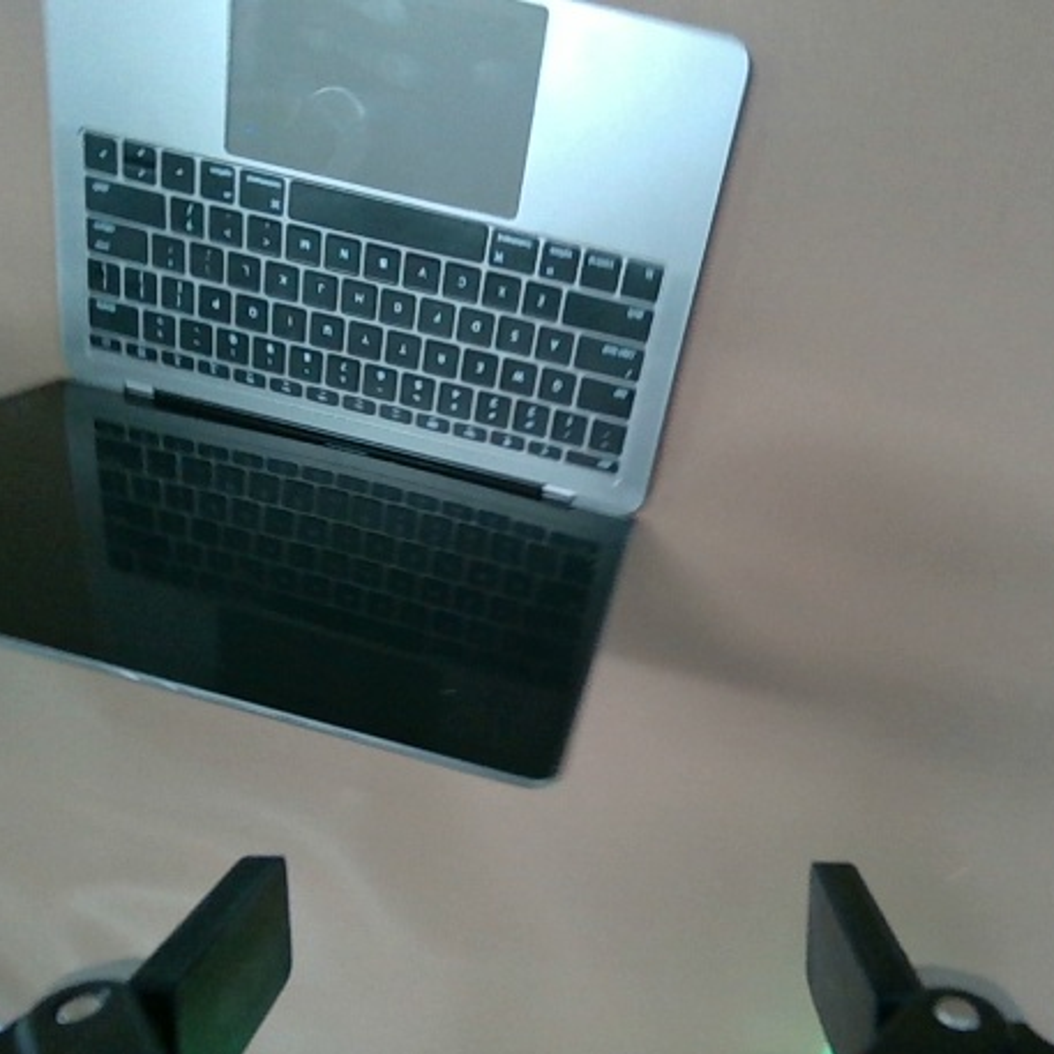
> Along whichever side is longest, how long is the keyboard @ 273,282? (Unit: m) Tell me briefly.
Around 0.273 metres, longest side.
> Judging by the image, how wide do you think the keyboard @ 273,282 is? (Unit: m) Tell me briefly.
It measures about 0.101 metres.
